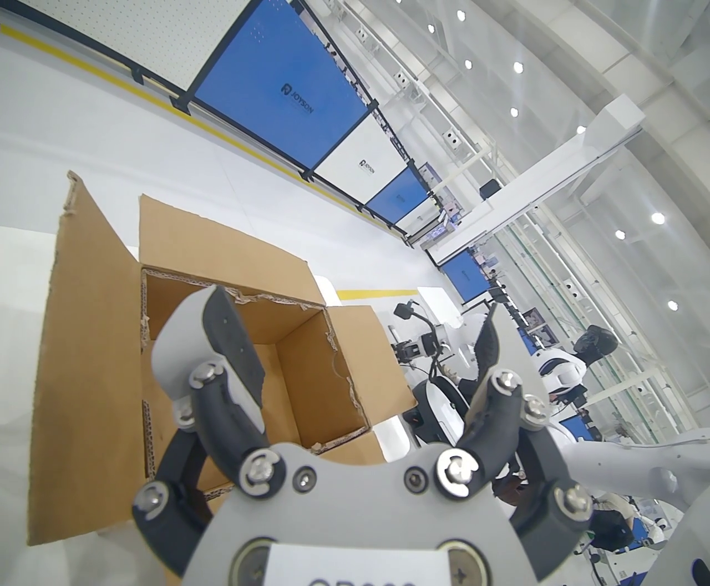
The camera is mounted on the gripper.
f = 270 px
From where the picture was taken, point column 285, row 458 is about 62 millimetres away.
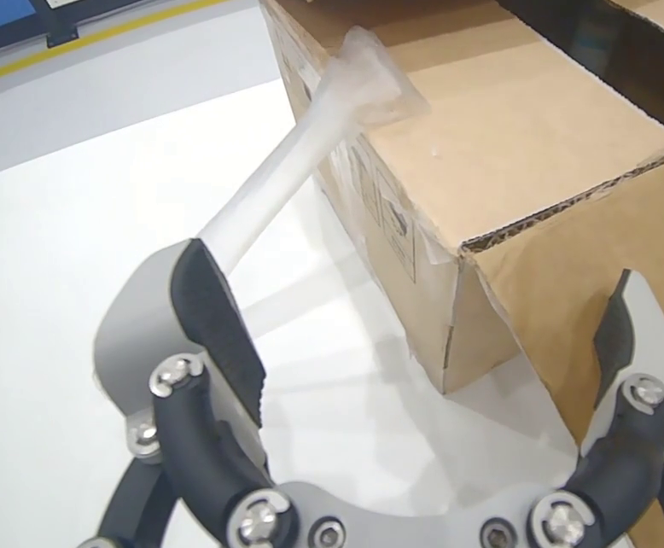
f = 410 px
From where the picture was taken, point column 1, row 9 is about 1790 millimetres away.
